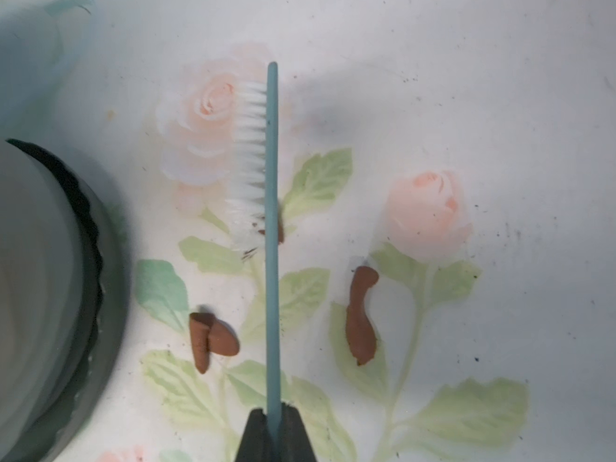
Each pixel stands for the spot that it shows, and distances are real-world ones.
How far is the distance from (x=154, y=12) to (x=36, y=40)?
0.380 ft

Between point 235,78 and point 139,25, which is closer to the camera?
point 235,78

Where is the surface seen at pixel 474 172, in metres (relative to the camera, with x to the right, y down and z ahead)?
(0.089, -0.030, 0.188)

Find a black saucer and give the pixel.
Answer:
(90, 249)

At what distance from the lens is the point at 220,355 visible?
0.173 m

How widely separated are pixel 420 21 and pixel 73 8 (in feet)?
0.926

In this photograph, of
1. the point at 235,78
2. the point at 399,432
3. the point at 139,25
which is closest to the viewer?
the point at 399,432

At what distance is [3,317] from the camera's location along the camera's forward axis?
0.120m

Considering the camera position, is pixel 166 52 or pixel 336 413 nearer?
pixel 336 413

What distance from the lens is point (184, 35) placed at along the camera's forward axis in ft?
0.760

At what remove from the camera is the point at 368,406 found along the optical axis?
0.162m

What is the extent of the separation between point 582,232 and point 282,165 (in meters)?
0.157

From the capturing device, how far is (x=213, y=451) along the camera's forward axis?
6.33 inches

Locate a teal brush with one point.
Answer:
[271, 249]

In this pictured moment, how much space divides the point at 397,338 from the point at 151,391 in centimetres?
14.1

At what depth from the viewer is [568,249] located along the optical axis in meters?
0.174

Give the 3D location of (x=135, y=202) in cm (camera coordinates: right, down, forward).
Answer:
(-11.7, -1.8, 20.1)

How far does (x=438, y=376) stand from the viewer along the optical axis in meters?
0.164

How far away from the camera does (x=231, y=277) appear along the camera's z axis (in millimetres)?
183
